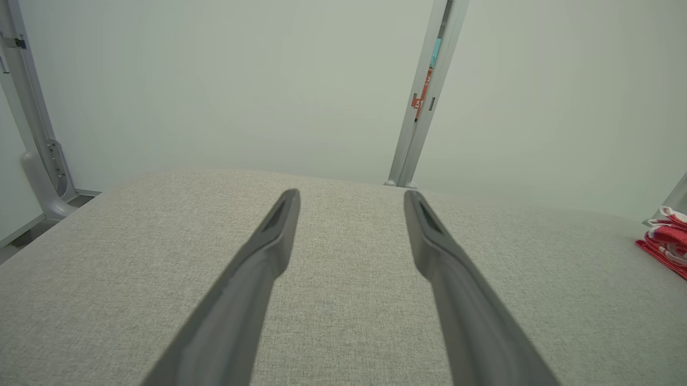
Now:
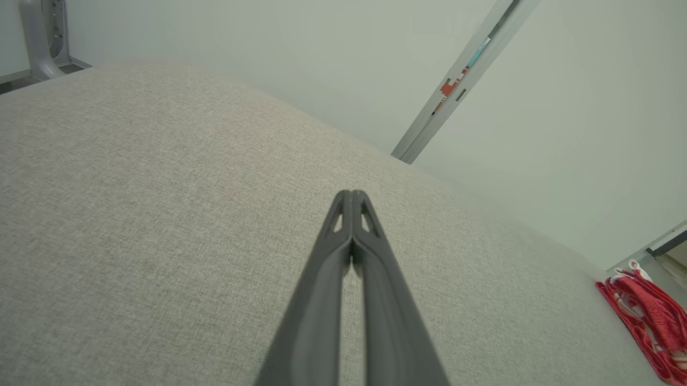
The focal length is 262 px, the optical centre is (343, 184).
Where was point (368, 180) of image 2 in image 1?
[360, 222]
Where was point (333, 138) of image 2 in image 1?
[317, 190]
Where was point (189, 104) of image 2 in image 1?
[175, 209]
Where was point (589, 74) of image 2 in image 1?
[544, 42]
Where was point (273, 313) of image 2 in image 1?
out of view
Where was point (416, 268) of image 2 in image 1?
[428, 299]
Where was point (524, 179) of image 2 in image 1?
[527, 158]
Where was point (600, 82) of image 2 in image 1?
[558, 44]
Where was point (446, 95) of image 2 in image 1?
[419, 108]
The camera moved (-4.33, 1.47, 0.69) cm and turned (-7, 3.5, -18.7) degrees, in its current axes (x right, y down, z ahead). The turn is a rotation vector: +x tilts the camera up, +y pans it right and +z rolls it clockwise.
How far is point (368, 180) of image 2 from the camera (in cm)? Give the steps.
Match in image 1: (360, 222)
Lens distortion: small
With the camera's turn undone = (360, 222) rotated by (7, -3.5, 18.7) degrees = (336, 191)
Parallax in x = 336 - 368 = -32 px
Pixels from centre = 336 - 343 = -7 px
Depth = (focal length * move right - pixels from centre * move ahead) / parallax = (262 * (-4.33) - (-7) * 0.69) / (-32) = (-1134.46 - (-4.83)) / (-32) = -1129.63 / (-32) = 35.3 cm
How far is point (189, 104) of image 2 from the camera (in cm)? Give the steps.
Match in image 1: (175, 209)
Lens distortion: small
With the camera's turn undone = (175, 209) rotated by (7, -3.5, 18.7) degrees = (156, 117)
Parallax in x = 156 - 189 = -33 px
Pixels from centre = 156 - 343 = -187 px
Depth = (focal length * move right - pixels from centre * move ahead) / parallax = (262 * (-4.33) - (-187) * 0.69) / (-33) = (-1134.46 - (-129.03)) / (-33) = -1005.43 / (-33) = 30.5 cm
